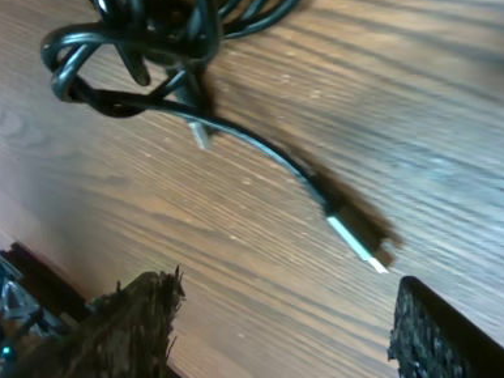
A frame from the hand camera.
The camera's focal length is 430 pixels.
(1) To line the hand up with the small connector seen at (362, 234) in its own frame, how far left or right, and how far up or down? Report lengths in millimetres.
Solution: Right by 28 millimetres; down by 27 millimetres.
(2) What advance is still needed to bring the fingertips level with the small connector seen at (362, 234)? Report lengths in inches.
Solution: ~2.3 inches.
